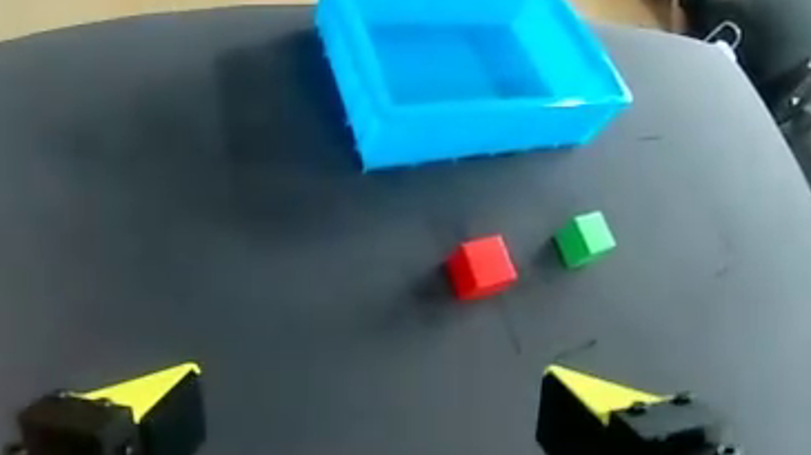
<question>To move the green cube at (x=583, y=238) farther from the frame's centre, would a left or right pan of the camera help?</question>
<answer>left</answer>
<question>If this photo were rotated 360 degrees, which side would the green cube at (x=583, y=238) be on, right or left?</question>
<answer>right</answer>
